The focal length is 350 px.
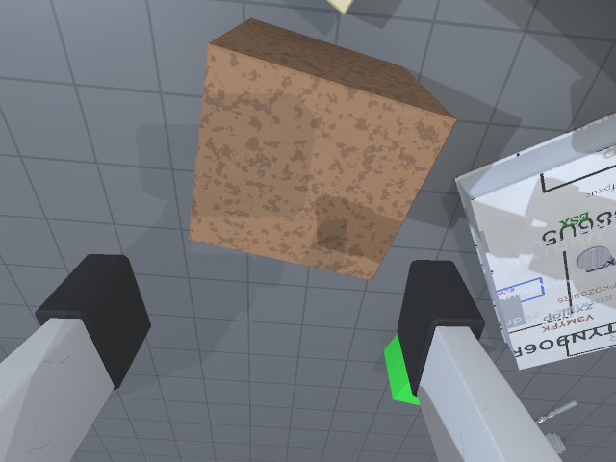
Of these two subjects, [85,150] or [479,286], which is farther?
[479,286]

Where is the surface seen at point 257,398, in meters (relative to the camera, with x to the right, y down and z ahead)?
(-0.059, 0.195, 0.409)

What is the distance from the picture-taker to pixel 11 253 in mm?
286

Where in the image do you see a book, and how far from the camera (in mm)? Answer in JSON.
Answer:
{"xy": [546, 241], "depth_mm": 230}

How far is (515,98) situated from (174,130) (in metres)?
0.210

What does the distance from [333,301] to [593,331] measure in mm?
209

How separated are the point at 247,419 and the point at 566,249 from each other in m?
0.389

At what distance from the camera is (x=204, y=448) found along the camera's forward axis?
0.485 meters

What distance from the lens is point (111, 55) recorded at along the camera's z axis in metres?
0.200

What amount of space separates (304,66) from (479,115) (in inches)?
5.57

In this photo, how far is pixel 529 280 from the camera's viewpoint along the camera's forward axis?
0.251 meters

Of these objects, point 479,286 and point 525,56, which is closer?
point 525,56

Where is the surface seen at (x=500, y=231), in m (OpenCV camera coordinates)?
(0.124, 0.000, 0.226)

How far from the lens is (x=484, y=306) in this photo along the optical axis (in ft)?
1.030

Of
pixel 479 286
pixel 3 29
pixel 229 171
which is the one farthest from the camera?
pixel 479 286

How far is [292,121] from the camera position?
0.125 m

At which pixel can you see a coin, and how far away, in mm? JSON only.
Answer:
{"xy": [593, 258], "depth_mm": 236}

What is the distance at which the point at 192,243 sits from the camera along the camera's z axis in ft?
0.910

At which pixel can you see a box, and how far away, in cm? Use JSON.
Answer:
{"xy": [309, 149], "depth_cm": 13.1}

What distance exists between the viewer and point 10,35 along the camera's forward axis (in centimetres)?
19.5
